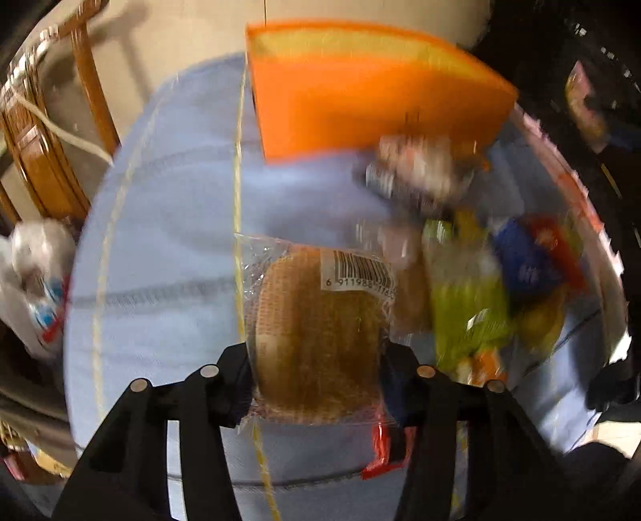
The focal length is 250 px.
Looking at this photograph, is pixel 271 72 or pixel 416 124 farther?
pixel 416 124

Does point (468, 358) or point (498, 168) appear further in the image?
point (498, 168)

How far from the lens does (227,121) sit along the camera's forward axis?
28.5 centimetres

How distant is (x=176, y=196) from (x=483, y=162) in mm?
390

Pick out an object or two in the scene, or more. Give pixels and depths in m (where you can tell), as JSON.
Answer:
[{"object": "clear-wrapped brown cake", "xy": [317, 321]}, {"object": "light blue cloth", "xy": [168, 241], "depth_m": 0.205}]

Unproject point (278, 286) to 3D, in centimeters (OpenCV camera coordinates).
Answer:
(-1.4, 0.8, 9.1)

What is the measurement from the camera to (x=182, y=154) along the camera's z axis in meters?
0.255

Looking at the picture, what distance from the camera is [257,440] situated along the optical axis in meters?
0.143

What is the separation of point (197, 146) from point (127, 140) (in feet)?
0.562

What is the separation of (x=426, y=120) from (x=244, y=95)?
280mm

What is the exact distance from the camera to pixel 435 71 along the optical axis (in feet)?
0.523

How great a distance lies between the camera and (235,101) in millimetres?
310

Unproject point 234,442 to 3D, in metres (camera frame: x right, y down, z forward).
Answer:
(-0.061, 0.132, 0.140)

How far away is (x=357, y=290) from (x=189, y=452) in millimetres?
76

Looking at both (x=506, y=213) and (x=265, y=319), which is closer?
(x=265, y=319)

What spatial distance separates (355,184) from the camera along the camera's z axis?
23.9cm

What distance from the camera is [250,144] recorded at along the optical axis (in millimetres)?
262

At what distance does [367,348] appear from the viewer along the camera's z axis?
8.6cm
